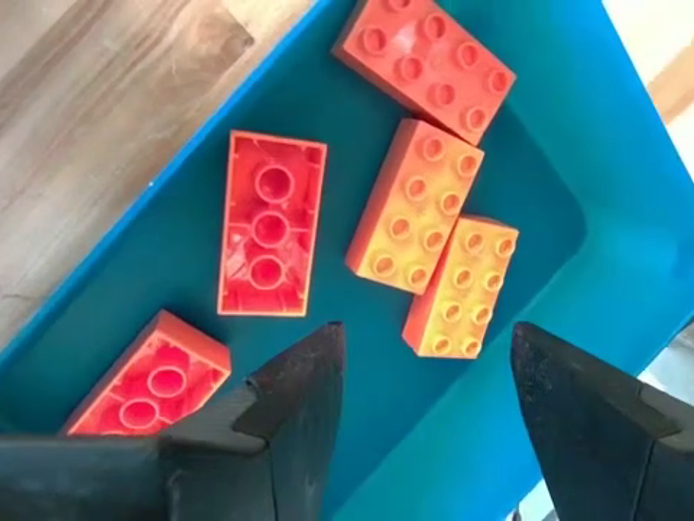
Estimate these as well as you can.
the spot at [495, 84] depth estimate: 7 in
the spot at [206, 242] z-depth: 7 in
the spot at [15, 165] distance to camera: 7 in
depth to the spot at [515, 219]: 9 in
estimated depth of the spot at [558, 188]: 9 in
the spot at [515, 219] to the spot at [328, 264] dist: 4 in
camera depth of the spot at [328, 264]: 8 in
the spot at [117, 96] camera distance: 7 in
